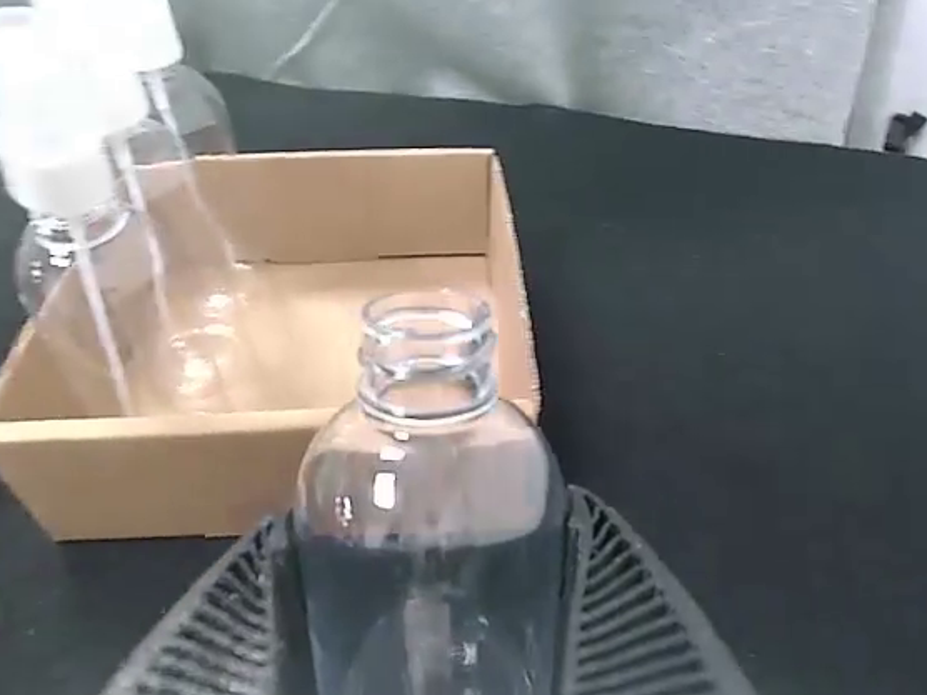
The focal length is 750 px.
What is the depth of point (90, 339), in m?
0.212
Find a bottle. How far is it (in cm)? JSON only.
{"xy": [432, 507], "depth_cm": 10.2}
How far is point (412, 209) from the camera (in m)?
0.319
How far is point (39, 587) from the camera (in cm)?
23.1
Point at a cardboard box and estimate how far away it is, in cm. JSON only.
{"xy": [340, 229], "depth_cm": 32.4}
